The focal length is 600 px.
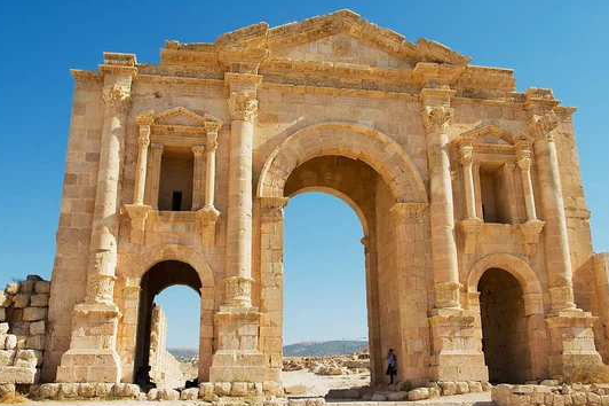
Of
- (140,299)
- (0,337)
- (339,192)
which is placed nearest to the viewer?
(0,337)

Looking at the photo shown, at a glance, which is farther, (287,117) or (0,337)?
(287,117)

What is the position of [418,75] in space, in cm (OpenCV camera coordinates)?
(341, -382, 1781)

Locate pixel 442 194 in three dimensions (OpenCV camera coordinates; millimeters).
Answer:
(3880, -242, 16715)

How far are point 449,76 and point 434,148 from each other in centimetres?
242

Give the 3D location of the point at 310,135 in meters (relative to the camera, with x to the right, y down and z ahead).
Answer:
(0.18, -1.91, 16.97)

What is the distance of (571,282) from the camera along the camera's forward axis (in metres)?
16.8

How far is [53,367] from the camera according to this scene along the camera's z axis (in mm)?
14400

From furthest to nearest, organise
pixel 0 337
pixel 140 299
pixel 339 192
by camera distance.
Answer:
pixel 339 192, pixel 140 299, pixel 0 337

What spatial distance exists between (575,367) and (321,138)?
914 centimetres

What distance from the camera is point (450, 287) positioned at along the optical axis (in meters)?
15.9

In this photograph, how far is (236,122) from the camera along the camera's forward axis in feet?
53.4

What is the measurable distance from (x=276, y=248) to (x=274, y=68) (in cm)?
533

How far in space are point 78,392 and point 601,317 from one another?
549 inches

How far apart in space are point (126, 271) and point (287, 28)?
8213mm

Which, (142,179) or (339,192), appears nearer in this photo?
(142,179)

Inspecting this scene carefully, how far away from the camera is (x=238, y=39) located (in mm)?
16847

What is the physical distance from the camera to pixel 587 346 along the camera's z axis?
15918mm

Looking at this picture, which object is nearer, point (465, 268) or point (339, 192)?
point (465, 268)

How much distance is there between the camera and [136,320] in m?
14.8

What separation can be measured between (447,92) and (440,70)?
696mm

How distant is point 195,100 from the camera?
16.8m

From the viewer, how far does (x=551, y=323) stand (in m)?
16.1
